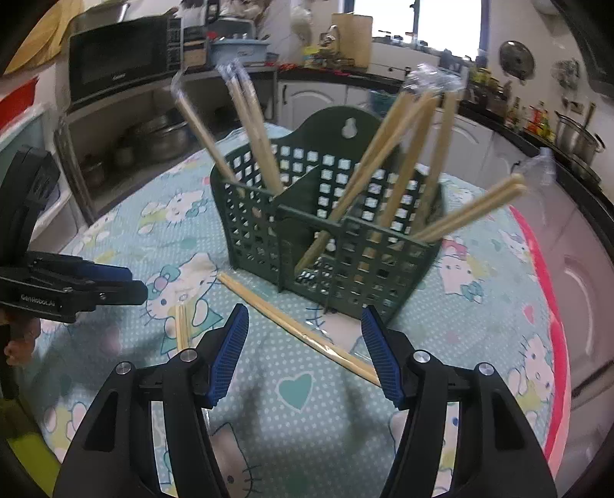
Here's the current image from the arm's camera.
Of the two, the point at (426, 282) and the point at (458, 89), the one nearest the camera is the point at (458, 89).
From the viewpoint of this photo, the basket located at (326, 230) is 15.7cm away.
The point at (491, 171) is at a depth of 82.1cm.
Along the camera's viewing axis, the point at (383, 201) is 19.7cm out.
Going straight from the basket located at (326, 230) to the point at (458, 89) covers 14.8cm.
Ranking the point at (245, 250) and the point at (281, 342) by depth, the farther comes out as the point at (245, 250).
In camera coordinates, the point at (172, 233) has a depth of 28.1cm.
